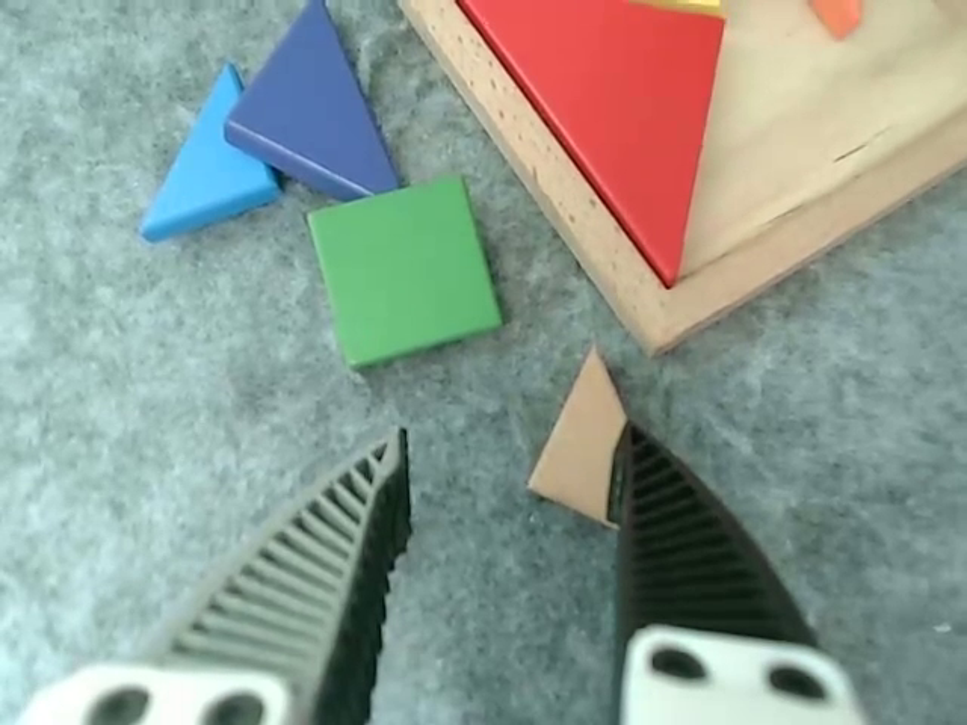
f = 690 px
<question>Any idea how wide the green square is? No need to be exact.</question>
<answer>around 0.03 m</answer>
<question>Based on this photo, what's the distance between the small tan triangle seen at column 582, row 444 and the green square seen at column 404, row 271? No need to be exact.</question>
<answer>around 0.05 m</answer>
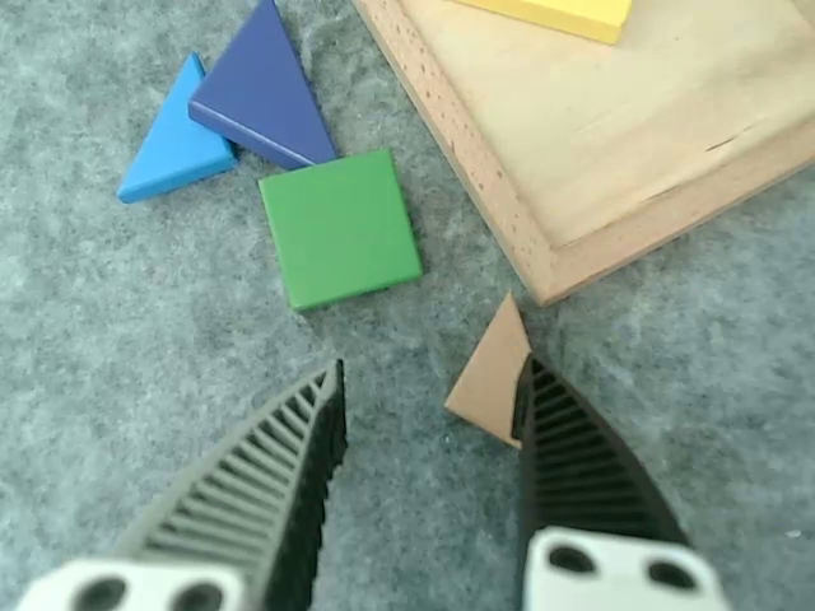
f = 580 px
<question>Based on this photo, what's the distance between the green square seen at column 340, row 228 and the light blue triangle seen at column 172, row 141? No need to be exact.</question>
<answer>around 0.05 m</answer>
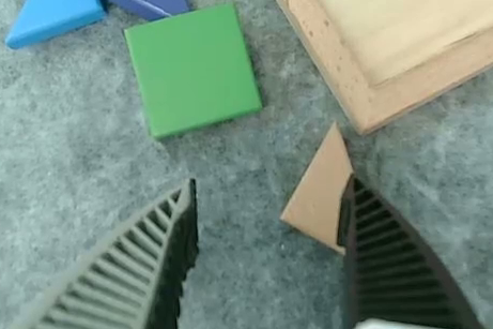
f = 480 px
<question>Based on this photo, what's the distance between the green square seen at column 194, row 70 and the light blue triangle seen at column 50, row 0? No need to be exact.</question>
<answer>around 0.05 m</answer>
